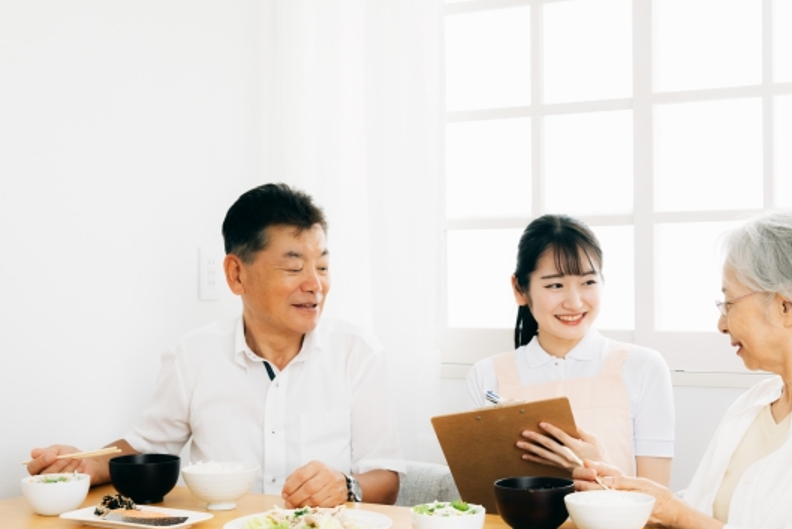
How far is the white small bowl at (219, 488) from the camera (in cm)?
180.7
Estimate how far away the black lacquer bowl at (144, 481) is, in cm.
183.2
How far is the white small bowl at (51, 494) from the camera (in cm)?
180.5
